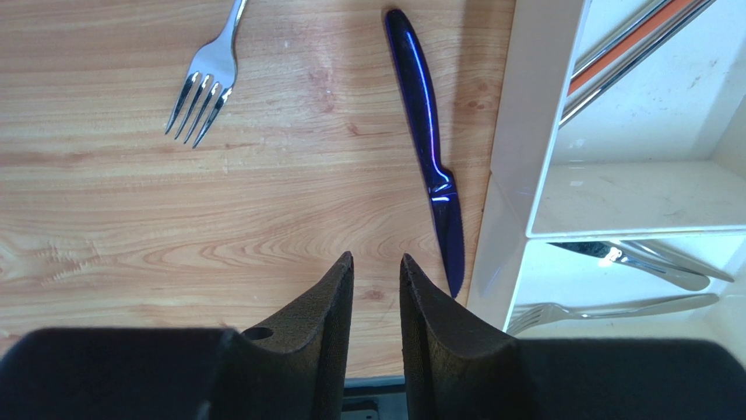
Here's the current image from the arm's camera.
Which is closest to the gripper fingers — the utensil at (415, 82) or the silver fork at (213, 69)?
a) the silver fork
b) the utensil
b
